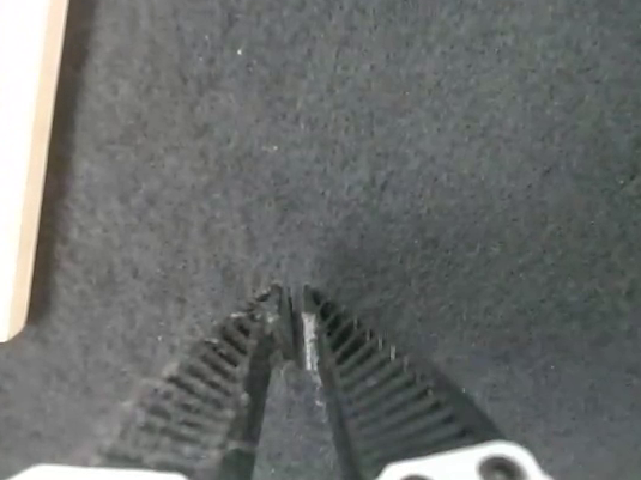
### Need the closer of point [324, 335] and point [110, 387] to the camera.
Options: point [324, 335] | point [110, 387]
point [324, 335]

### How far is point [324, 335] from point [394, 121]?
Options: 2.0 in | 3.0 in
2.0 in

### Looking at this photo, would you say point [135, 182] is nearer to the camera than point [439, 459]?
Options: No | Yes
No

